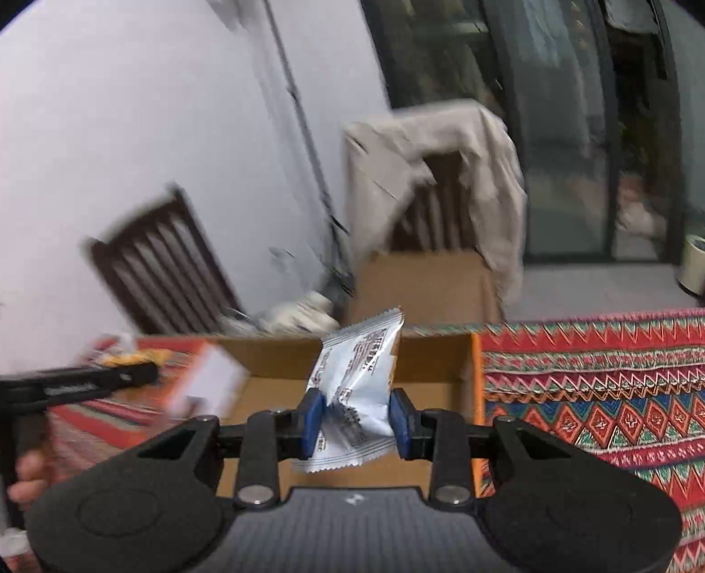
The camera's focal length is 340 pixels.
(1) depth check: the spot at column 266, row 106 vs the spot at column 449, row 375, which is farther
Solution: the spot at column 266, row 106
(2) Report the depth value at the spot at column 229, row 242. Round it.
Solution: approximately 1.20 m
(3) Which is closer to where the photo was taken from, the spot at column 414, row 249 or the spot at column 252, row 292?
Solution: the spot at column 414, row 249
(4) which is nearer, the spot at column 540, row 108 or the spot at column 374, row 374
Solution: the spot at column 374, row 374
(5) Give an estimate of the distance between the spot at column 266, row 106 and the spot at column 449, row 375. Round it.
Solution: approximately 1.45 m
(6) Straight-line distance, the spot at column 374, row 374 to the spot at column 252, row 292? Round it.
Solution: approximately 1.26 m
